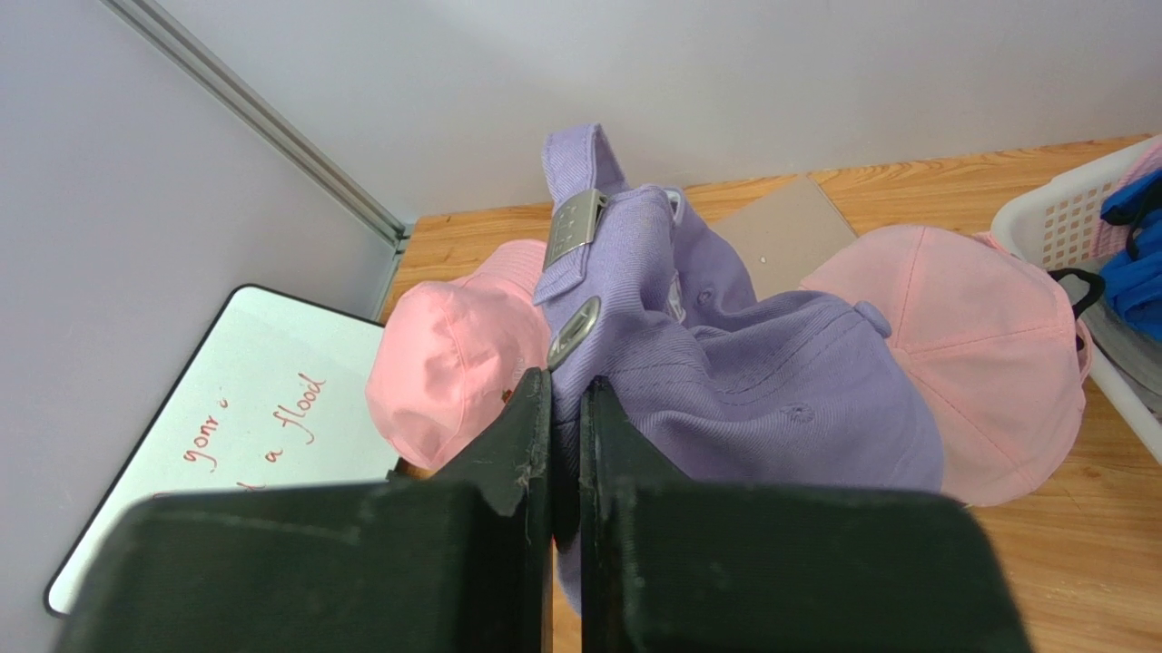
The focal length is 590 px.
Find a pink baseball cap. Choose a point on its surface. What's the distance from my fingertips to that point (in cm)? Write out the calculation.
Where the fingertips would meet: at (571, 391), depth ≈ 14.9 cm
Pink baseball cap: at (974, 307), depth ≈ 31.7 cm
Forward = object depth - fingertip depth = 31.7 - 14.9 = 16.8 cm
Right of the fingertips ≈ 22.0 cm
Down from the fingertips ≈ -2.7 cm
Total distance = sqrt(forward^2 + right^2 + down^2) = sqrt(16.8^2 + 22.0^2 + (-2.7)^2) = 27.8 cm
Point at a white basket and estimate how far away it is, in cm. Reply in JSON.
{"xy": [1047, 223], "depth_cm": 47.6}
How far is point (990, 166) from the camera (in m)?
0.601
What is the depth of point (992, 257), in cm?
33.7
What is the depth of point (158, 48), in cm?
70.2
